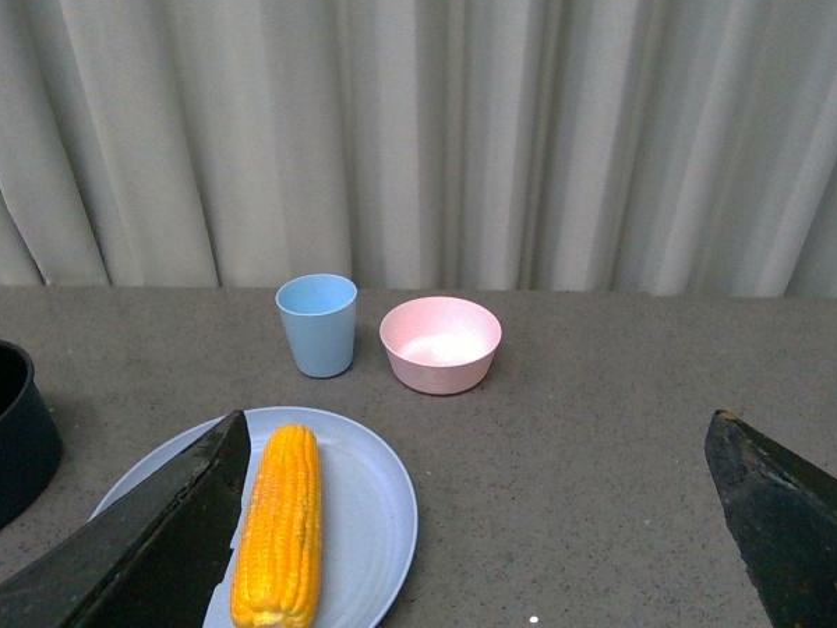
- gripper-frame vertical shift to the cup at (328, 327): Down: 0.211 m
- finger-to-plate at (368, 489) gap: 0.348 m
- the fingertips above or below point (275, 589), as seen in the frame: Above
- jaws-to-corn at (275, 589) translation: Left: 0.090 m, down: 0.228 m and forward: 0.111 m
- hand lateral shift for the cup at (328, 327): Left: 0.095 m
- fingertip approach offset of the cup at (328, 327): 0.358 m
